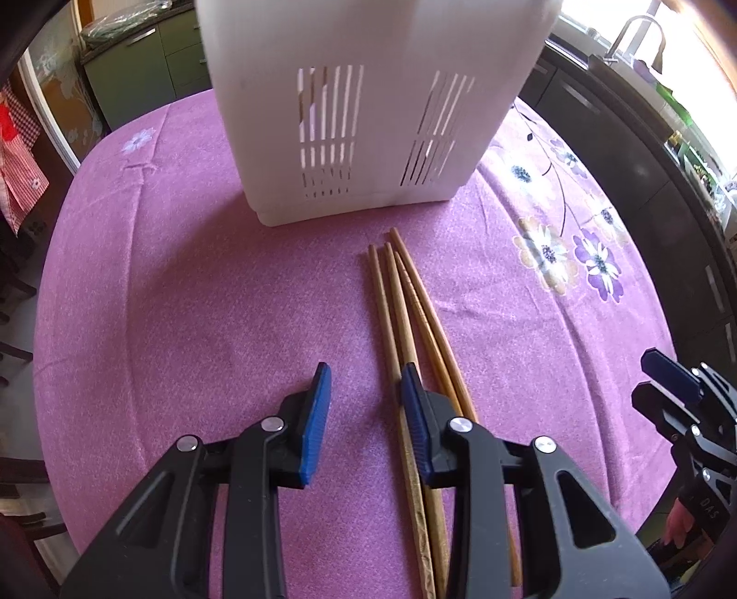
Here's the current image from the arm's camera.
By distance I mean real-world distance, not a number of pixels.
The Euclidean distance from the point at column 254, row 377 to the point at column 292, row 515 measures 7.1 cm.
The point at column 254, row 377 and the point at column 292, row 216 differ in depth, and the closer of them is the point at column 254, row 377.
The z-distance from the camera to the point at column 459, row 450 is 7.0 cm.
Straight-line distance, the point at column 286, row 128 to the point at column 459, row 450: 12.8 cm.
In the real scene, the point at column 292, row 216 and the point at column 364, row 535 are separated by 17.2 cm, point to point.
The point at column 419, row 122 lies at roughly 10.7 cm from the camera.
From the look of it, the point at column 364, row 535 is 10.2 cm from the camera.
